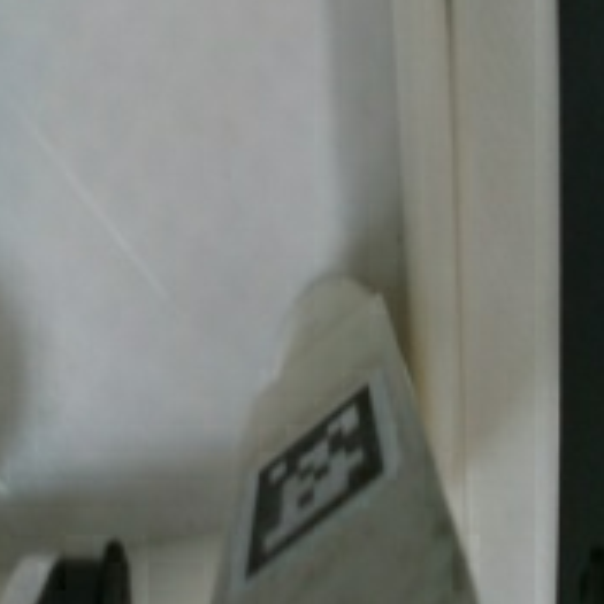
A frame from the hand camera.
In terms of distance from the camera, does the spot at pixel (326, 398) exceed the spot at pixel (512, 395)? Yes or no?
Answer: No
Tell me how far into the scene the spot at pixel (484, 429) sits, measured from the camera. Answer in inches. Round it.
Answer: Around 5 in.
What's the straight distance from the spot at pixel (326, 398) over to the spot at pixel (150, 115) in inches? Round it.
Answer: They're about 3 in apart.
